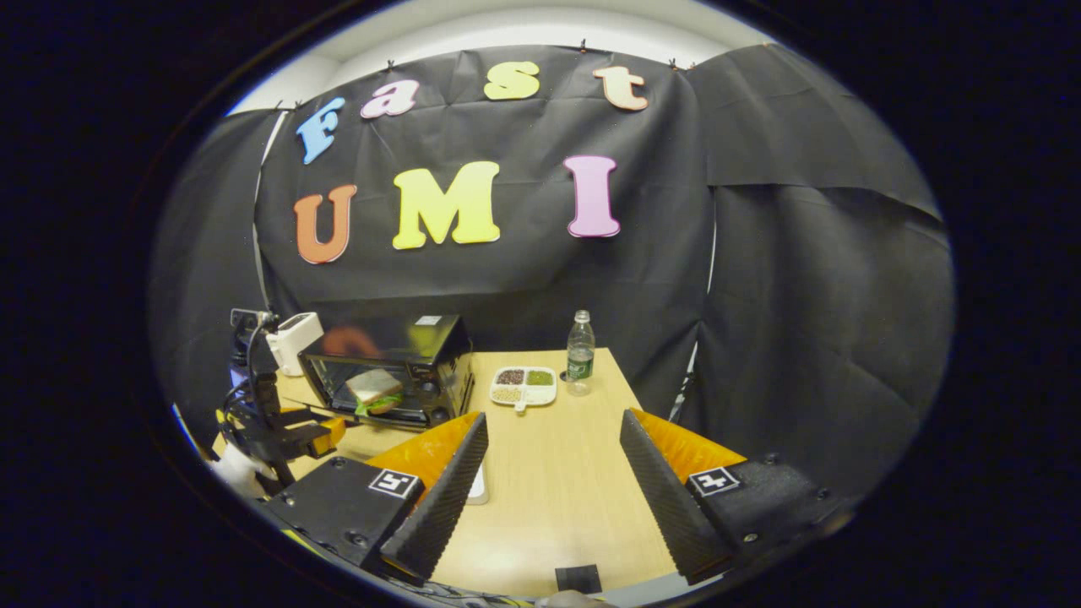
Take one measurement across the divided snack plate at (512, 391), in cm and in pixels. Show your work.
True span ≈ 15.7 cm
Edge pixels: (491, 387), (556, 391)
Apparent span = √((556 - 491)² + (391 - 387)²) = 65 px
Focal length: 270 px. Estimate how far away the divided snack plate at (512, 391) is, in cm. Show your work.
Distance = focal length × true span / apparent span = 270 × 15.7 / 65 = 65.2 cm
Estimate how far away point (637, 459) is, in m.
0.11
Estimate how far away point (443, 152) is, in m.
0.67
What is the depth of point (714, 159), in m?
0.61
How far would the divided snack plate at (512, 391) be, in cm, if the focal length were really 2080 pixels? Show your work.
Distance = focal length × true span / apparent span = 2080 × 15.7 / 65 = 502.4 cm
